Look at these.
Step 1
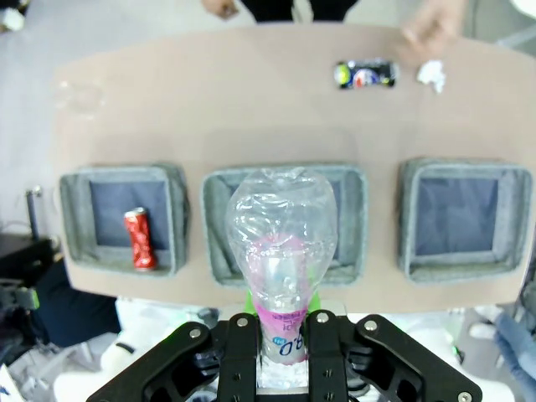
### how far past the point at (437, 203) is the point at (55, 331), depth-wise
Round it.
It's 0.76 m farther away.

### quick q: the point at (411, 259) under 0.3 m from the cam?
no

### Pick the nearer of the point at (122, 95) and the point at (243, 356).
It's the point at (243, 356).

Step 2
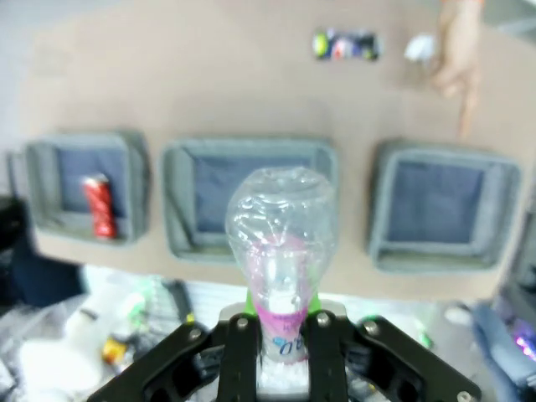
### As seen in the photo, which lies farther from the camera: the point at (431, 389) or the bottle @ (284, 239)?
The bottle @ (284, 239) sits farther back.

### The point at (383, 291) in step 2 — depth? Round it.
0.61 m or so.

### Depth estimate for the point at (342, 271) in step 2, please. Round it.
Approximately 0.60 m.

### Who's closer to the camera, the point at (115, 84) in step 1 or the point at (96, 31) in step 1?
The point at (115, 84) in step 1 is in front.

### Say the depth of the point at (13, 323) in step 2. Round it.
About 2.11 m from the camera.

